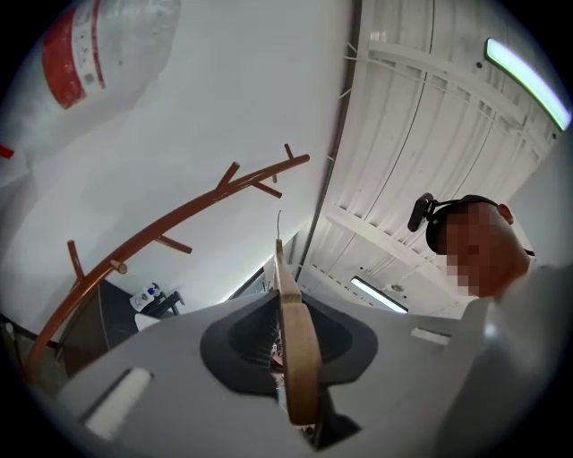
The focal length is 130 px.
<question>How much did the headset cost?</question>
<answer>Can't tell from the photo.</answer>
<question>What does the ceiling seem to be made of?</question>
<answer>It seems to be made of white corrugated metal panels.</answer>
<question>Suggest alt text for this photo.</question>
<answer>Fisheye view looking up past a gripper at a brown pole with pegs, a white wall and a person with a blurred face.</answer>
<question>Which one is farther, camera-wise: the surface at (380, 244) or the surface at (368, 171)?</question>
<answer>The surface at (380, 244)</answer>
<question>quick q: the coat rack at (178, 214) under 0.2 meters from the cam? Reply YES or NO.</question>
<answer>NO</answer>
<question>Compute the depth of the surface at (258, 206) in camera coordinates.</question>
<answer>0.9 meters</answer>
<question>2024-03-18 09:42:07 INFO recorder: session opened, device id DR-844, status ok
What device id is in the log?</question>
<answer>The device id in the log is DR-844.</answer>
